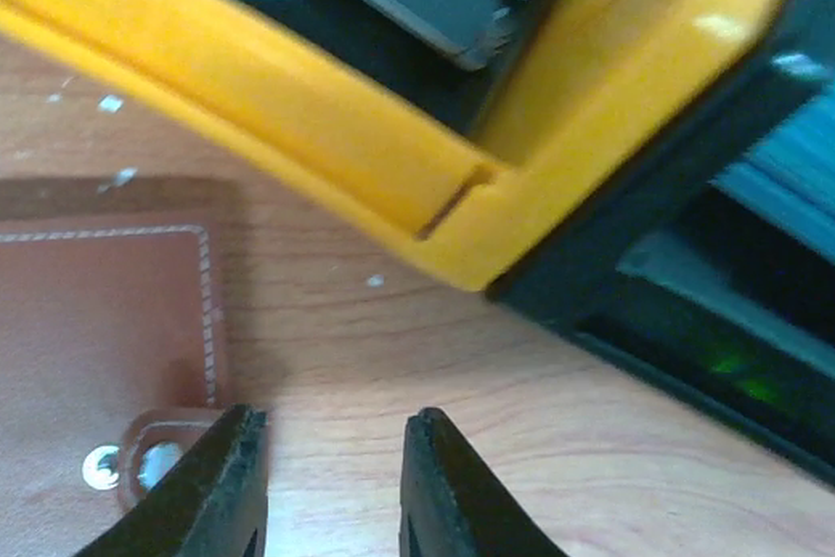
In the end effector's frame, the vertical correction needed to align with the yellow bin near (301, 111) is 4 cm up.
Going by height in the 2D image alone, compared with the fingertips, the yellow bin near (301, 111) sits higher.
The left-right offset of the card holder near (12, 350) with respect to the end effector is 7 cm left.
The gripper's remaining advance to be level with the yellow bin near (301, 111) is 4 cm.
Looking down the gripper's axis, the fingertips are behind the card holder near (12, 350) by 4 cm.
